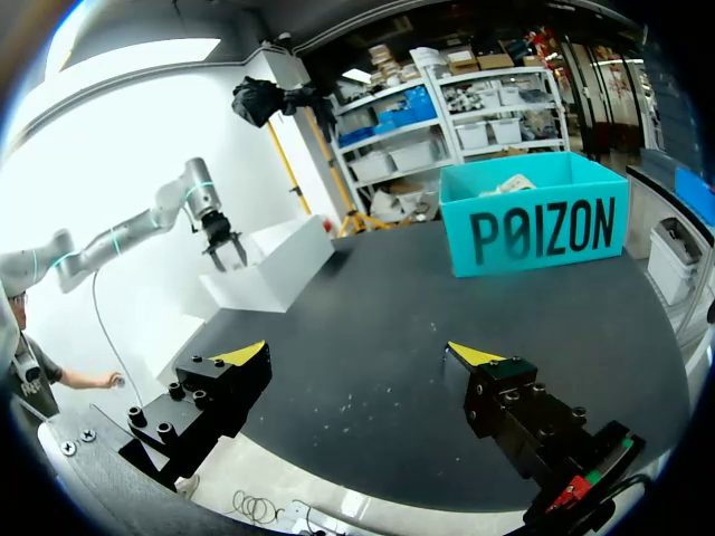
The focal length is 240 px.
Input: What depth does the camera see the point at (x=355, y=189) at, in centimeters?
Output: 254.2cm
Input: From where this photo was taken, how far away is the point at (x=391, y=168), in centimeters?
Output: 226.3cm
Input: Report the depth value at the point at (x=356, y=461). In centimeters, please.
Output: 21.3cm
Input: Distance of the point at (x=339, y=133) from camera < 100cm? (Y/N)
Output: N
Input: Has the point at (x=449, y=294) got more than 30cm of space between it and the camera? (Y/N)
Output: Y
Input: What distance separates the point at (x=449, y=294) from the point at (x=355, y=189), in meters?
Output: 2.323m
